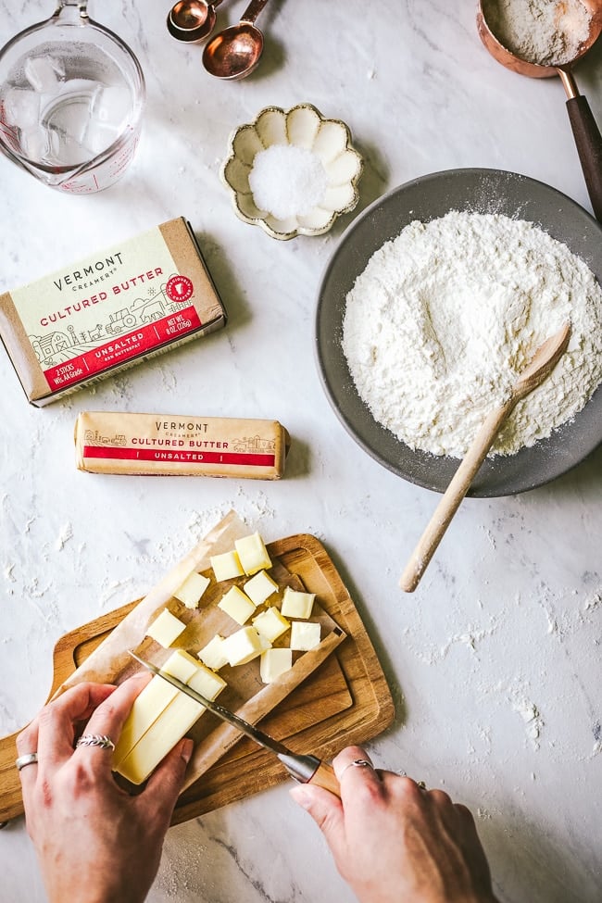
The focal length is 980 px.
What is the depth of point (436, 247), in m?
0.536
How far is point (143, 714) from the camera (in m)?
0.527
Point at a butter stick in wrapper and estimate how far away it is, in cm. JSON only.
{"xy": [181, 445], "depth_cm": 55.2}
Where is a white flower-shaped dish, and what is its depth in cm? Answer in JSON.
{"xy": [304, 137], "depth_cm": 57.0}
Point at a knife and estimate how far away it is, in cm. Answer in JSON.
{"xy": [264, 740], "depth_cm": 52.0}
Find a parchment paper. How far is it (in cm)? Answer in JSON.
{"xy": [196, 636], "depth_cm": 55.6}
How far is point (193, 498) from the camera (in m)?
0.573
